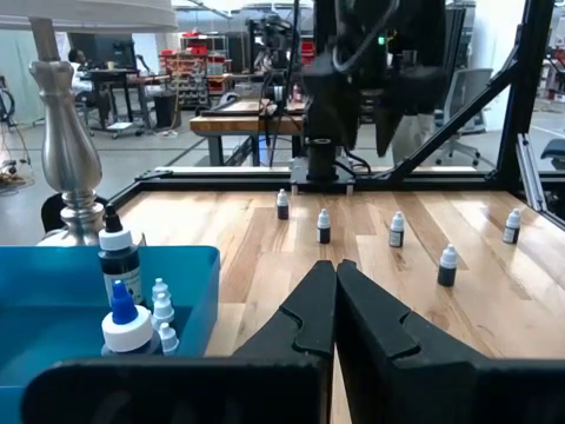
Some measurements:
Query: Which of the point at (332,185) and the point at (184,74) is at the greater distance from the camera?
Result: The point at (184,74).
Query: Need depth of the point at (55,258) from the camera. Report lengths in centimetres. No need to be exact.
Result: Its depth is about 42cm.
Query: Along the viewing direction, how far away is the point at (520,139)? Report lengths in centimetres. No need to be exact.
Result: I'd say 78cm.
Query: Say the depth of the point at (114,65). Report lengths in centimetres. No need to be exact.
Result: It's 500cm away.
